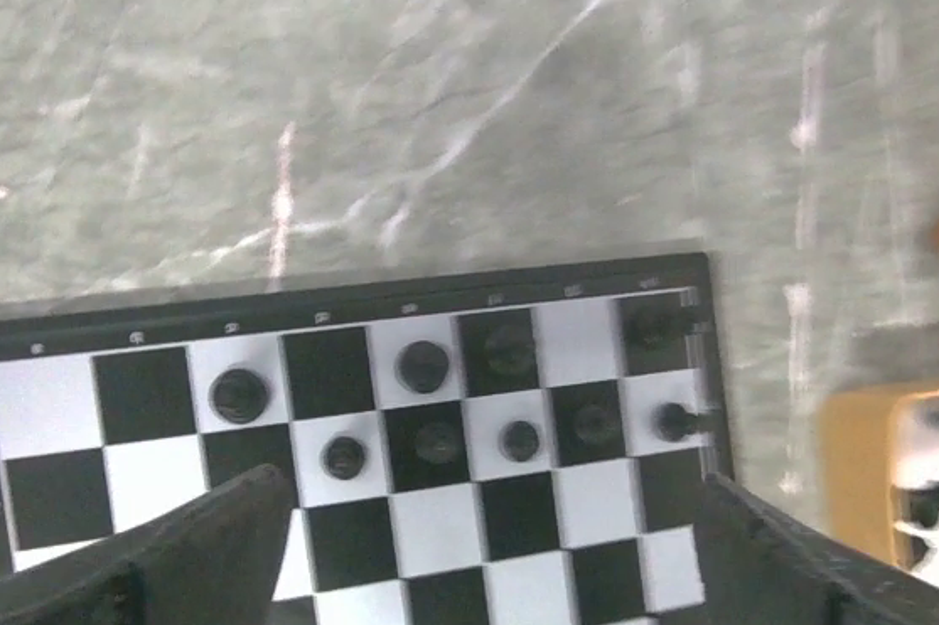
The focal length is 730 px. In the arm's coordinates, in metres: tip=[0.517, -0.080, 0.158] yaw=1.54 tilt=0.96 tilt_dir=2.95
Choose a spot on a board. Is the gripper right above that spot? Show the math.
Board: pixel (486, 408)
Spot straight below the gripper: (431, 459)
Error right in the picture ≈ 0.021 m
Error up in the picture ≈ 0.020 m
Picture right, in the arm's axes = (cos(yaw), sin(yaw)) = (cos(1.54), sin(1.54)) = (0.031, 1.000)
Picture up, in the arm's axes = (-sin(yaw), cos(yaw)) = (-1.000, 0.031)
Move = error right * picture right + error up * picture up = 0.021 * (0.031, 1.000) + 0.020 * (-1.000, 0.031) = (-0.019, 0.022) m
New position = tip + move = (0.517, -0.080) + (-0.019, 0.022) = (0.498, -0.058) m
Length of the move = sqrt((-0.019)^2 + 0.022^2) = 0.029 m
Lined up (within 0.02 m)? 0.029 >= 0.02, so no
